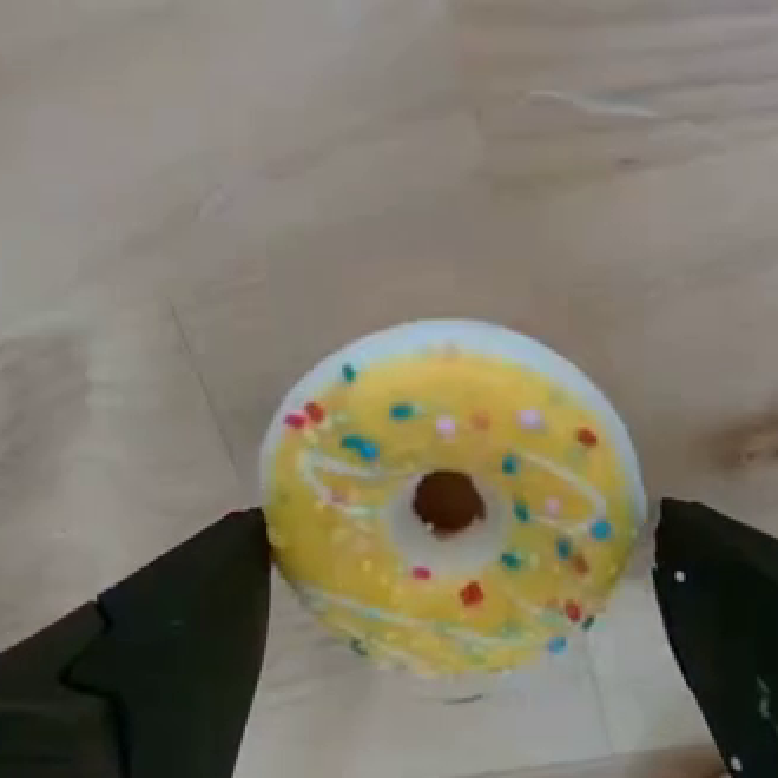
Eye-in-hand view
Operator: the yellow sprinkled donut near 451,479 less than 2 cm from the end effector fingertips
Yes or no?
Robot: yes
